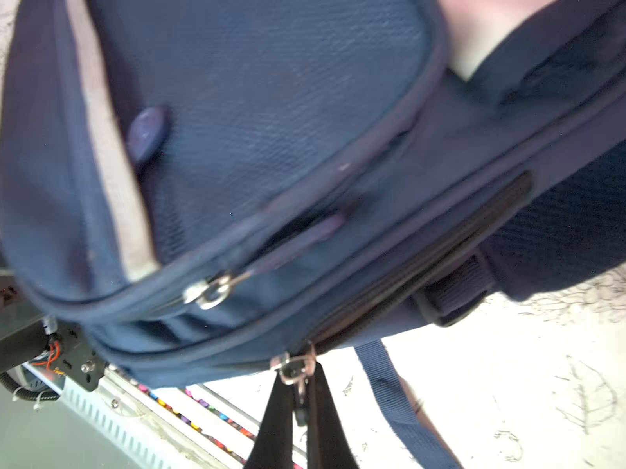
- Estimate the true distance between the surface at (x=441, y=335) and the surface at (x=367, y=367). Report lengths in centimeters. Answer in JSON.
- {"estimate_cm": 6.2}
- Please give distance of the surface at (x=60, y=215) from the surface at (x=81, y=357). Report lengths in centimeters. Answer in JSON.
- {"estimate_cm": 31.2}
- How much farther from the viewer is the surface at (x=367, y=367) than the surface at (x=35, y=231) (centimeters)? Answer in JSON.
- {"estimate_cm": 14.3}
